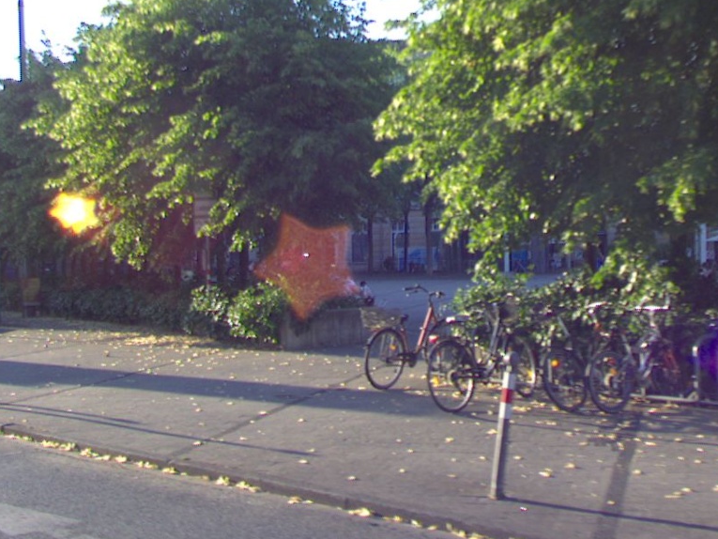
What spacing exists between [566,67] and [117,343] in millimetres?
11617

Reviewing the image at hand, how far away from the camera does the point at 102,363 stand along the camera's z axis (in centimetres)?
1518

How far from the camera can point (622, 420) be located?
8.37 meters

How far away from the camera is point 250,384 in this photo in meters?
12.0

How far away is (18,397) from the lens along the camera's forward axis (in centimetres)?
1187

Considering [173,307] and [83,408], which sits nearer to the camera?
[83,408]

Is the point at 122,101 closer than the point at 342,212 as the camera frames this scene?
No

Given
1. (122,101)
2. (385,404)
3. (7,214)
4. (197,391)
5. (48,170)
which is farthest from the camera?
(7,214)

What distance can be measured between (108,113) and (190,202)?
2790 millimetres

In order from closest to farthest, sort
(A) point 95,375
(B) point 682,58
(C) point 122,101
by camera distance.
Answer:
(B) point 682,58, (A) point 95,375, (C) point 122,101

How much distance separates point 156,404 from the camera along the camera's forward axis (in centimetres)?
1061

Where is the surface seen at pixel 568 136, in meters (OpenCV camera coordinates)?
(2.27, -1.40, 10.07)

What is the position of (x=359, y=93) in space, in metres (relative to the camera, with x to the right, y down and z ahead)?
(0.01, -3.08, 16.91)

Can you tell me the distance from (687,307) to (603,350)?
134cm

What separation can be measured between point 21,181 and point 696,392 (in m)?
22.6

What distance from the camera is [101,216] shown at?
2156 cm

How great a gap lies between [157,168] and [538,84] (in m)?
10.9

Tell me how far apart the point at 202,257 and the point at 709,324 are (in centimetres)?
1500

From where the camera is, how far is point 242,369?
1363 centimetres

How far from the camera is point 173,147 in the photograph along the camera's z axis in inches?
680

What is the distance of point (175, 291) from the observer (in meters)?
21.0

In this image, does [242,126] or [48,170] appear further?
[48,170]

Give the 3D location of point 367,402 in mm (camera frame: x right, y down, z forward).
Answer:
(92, 1385, 10049)
